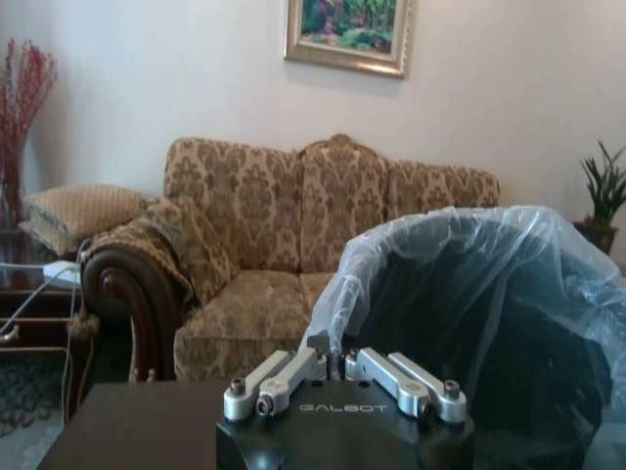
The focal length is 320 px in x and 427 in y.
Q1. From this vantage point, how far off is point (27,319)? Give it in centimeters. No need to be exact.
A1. Approximately 121 cm.

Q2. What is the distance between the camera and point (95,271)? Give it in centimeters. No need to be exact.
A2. 113 cm.

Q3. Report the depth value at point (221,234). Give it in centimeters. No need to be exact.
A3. 172 cm.

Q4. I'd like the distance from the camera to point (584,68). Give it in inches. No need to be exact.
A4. Depth: 91 in.

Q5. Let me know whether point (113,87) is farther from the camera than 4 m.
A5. nope

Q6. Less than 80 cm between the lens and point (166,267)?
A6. nope

